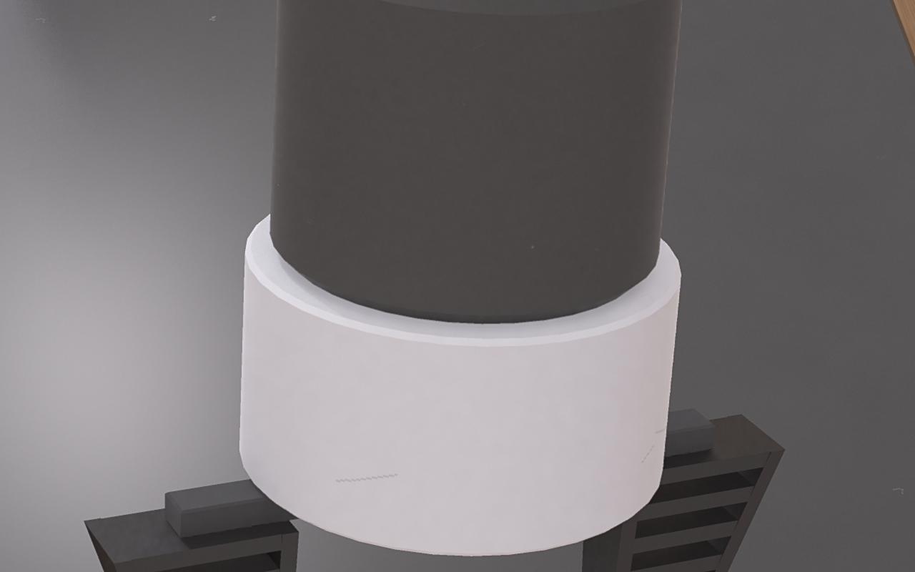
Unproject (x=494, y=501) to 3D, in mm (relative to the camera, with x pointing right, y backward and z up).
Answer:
(7, -500, -40)

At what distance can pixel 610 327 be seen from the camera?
1.630 ft

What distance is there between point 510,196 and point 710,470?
0.105 meters

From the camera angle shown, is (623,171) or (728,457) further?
(728,457)

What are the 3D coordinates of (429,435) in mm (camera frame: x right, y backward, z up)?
(-5, -494, -27)

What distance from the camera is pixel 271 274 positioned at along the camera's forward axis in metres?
0.509

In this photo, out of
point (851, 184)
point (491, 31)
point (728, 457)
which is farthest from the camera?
point (851, 184)

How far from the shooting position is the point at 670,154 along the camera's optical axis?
83.1 cm

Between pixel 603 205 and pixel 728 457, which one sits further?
pixel 728 457

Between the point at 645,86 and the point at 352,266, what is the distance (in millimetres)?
62

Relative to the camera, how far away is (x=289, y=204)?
1.649 feet

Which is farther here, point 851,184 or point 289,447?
point 851,184

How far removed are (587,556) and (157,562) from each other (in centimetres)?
10.4

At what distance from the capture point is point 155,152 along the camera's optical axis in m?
0.830

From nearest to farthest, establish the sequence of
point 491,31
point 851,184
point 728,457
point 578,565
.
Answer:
point 491,31
point 728,457
point 578,565
point 851,184

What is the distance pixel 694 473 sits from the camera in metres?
0.560

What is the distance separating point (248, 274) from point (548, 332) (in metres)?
0.062

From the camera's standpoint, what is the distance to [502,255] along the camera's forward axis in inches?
19.12

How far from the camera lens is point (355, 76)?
0.479 m

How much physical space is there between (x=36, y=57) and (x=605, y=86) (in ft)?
1.328

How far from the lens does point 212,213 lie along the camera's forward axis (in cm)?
81.7

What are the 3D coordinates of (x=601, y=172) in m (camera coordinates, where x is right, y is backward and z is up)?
(0.026, -0.487, 0.020)

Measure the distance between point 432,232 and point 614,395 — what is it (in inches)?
1.92
